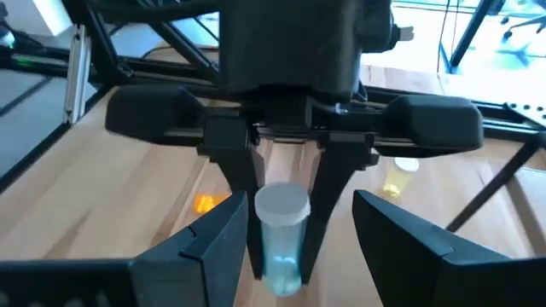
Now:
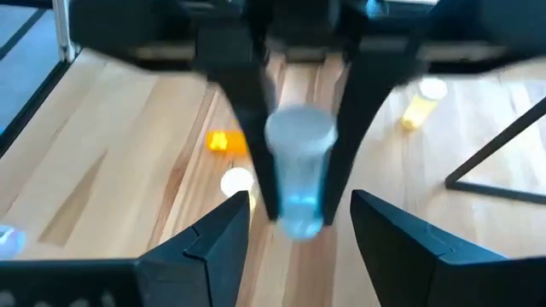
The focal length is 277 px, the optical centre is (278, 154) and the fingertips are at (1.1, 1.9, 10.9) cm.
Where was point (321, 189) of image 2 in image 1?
[299, 251]
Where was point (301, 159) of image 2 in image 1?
[282, 226]
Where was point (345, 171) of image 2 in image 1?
[319, 235]
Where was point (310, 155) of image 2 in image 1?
[290, 224]
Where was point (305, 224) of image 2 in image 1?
[285, 282]
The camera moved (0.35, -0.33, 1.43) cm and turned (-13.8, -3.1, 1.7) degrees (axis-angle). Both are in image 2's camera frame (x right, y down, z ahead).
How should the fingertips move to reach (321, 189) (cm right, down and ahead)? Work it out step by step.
In image 1: (299, 251)
Lens distortion: small
With the camera's turn undone = (299, 251) rotated by (13.8, 3.1, -1.7) degrees = (315, 180)
Shift in y = 180 - 189 = -9 px, too small to triangulate
Depth by eye ≈ 12.4 cm
Right of the camera = (x - centre x) · depth / focal length = (321 - 278) · 12.4 / 277 = 1.9 cm
Down from the camera = (y - centre y) · depth / focal length = (189 - 154) · 12.4 / 277 = 1.6 cm
Offset = (right, down, depth) - fingertips = (1.9, 1.6, 12.4) - (1.1, 1.9, 10.9) = (0.8, -0.3, 1.5) cm
Between the fingers? maybe
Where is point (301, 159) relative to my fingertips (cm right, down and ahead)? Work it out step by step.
In image 1: (282, 226)
Lens distortion: small
With the camera's turn undone = (282, 226) rotated by (13.8, 3.1, -1.7) degrees = (298, 157)
Shift in x = 298 - 301 = -3 px, too small to triangulate
Depth by eye ≈ 10.5 cm
Right of the camera = (x - centre x) · depth / focal length = (301 - 278) · 10.5 / 277 = 0.9 cm
Down from the camera = (y - centre y) · depth / focal length = (159 - 154) · 10.5 / 277 = 0.2 cm
Offset = (right, down, depth) - fingertips = (0.9, 0.2, 10.5) - (1.1, 1.9, 10.9) = (-0.2, -1.7, -0.4) cm
Between the fingers? maybe
